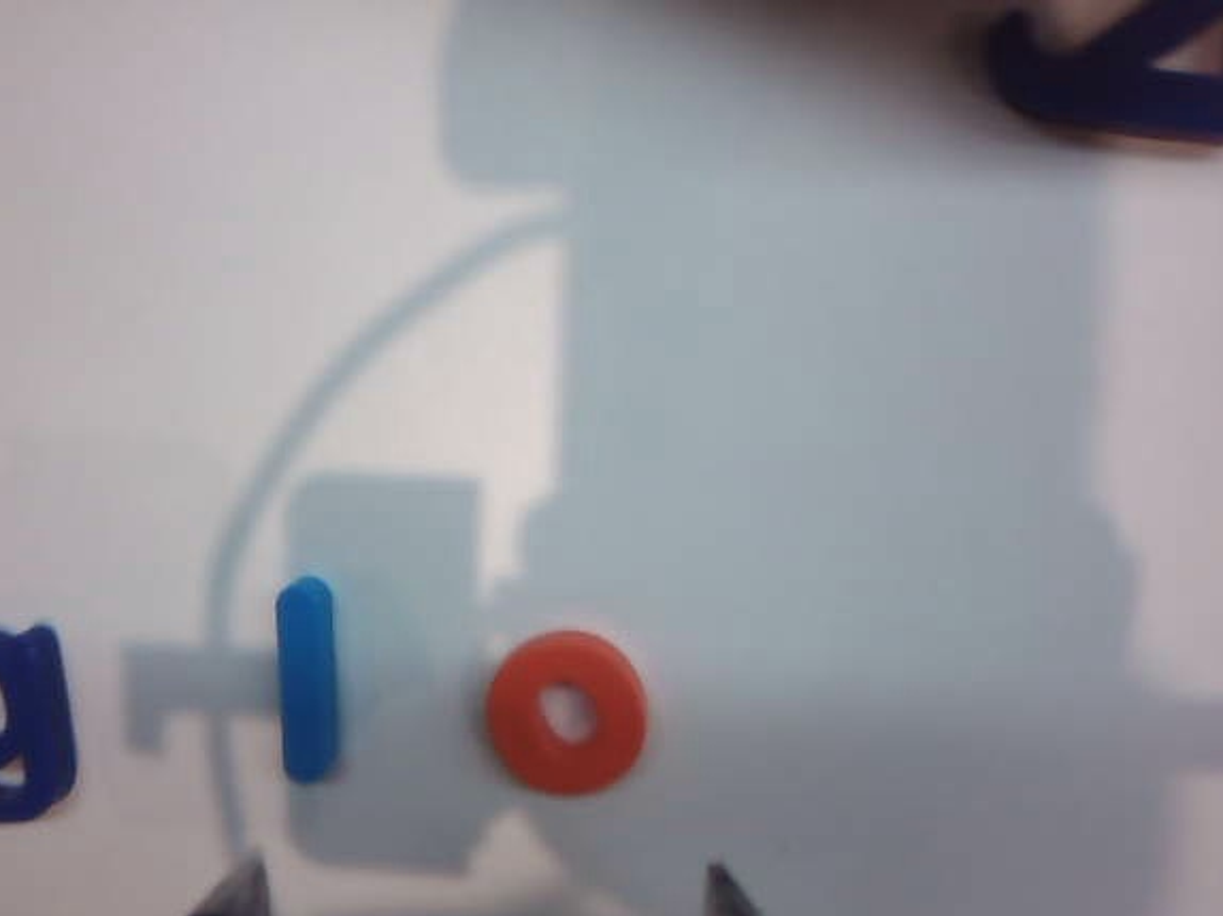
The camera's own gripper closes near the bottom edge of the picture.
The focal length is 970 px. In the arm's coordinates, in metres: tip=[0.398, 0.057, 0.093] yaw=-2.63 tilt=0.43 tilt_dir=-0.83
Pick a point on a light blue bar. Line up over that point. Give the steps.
Light blue bar: at (307, 678)
Where the gripper would land: (559, 700)
Offset right in the picture ≈ -0.040 m
Offset up in the picture ≈ 0.003 m
Picture right, in the arm's axes = (cos(yaw), sin(yaw)) = (cos(-2.63), sin(-2.63)) = (-0.872, -0.490)
Picture up, in the arm's axes = (-sin(yaw), cos(yaw)) = (0.490, -0.872)
Move = offset right * picture right + offset up * picture up = -0.040 * (-0.872, -0.490) + 0.003 * (0.490, -0.872) = (0.036, 0.017) m
Target = tip + move = (0.398, 0.057) + (0.036, 0.017) = (0.434, 0.074) m
Distance to move = sqrt(0.036^2 + 0.017^2) = 0.040 m
Lined up already (within 0.02 m)? 0.040 >= 0.02, so no
